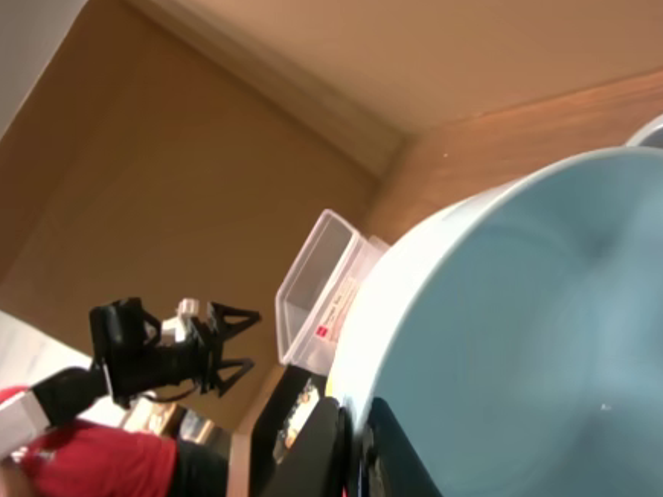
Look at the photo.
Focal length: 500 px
what depth is the bowl located at column 601, row 316 at
Roughly is fine.
About 12 centimeters
Tell me the distance between the bowl located at column 601, row 316 and the spot at column 403, row 128. Roughly is fine.
About 95 centimeters
Tell me the distance from the viewpoint to the spot at column 144, row 46. Roughly is fine.
About 106 centimeters
How much distance separates the camera from the spot at column 188, row 255? Roughly is fine.
About 111 centimeters
How much distance lies between the spot at column 361, row 93 and the spot at column 150, row 52, point to point? Roughly is fine.
About 48 centimeters
Camera distance of the spot at column 361, row 93? Roughly is fine.
About 95 centimeters
The spot at column 214, row 171 — depth? Roughly is fine.
About 110 centimeters
Camera-to-spot at column 403, row 128 range? Roughly is fine.
About 103 centimeters
